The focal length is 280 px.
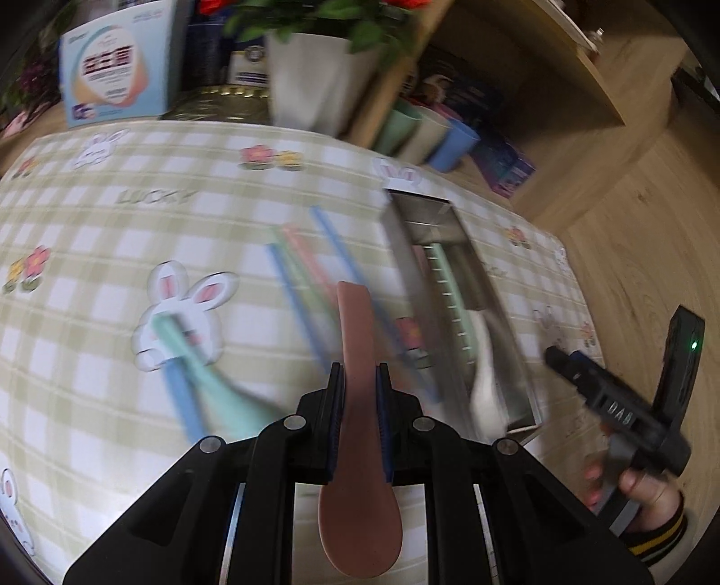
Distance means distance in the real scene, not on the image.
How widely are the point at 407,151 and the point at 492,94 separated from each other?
0.353 m

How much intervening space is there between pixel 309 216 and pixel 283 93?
212mm

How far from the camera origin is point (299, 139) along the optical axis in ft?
1.081

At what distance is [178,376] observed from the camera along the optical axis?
0.516 feet

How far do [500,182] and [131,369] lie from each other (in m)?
0.709

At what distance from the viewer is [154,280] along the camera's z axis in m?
0.183

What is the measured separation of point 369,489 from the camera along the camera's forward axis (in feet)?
0.286

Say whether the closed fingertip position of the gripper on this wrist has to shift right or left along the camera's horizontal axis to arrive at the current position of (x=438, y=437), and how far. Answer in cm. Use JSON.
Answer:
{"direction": "right", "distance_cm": 2.3}

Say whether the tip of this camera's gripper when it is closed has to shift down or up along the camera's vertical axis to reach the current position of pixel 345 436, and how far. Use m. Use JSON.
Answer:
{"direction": "down", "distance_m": 0.019}

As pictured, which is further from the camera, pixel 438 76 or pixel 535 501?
pixel 438 76

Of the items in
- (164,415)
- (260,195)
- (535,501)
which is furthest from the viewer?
(260,195)

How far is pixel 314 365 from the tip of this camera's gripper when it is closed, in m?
0.082

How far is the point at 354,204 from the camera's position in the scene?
311mm

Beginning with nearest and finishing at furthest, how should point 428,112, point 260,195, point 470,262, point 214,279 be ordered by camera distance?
point 214,279 → point 260,195 → point 470,262 → point 428,112

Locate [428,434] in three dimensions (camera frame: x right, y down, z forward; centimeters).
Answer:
(2.0, 3.9, 7.1)

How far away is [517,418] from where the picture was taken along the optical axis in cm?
22.6

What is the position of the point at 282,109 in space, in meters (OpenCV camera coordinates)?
(-0.112, -0.280, 0.328)

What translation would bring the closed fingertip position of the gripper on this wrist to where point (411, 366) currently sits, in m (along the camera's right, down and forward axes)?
(0.047, 0.023, 0.104)

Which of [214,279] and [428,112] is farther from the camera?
[428,112]

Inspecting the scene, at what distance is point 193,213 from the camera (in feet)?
0.742

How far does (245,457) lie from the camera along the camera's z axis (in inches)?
2.65

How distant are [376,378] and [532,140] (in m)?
0.703

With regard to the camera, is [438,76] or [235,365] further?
[438,76]

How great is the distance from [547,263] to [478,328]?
345 mm

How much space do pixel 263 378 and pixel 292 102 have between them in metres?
0.359

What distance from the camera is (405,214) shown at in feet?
1.049

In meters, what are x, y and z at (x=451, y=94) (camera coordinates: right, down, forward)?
(0.220, -0.485, 0.497)
